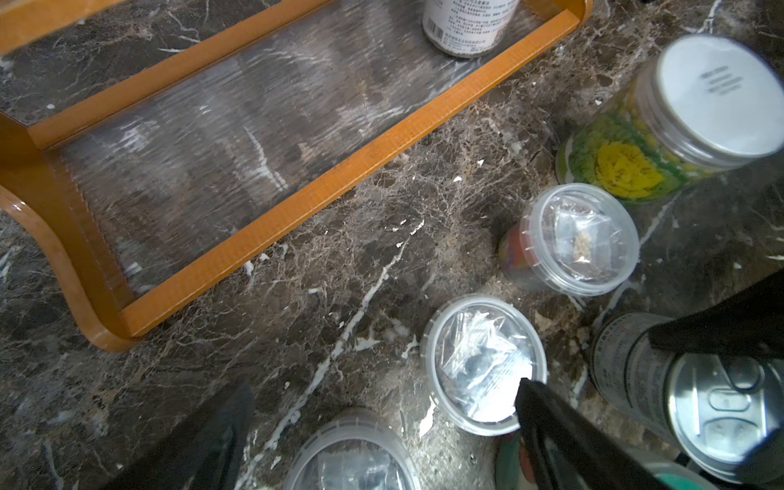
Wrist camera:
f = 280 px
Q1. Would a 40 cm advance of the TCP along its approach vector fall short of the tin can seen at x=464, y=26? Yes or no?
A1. no

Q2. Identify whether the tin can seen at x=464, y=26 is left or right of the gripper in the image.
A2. Right, no doubt.

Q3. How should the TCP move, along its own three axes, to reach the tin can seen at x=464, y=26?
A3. Move 6.8 cm to the right, 13.3 cm up and 22.7 cm forward.

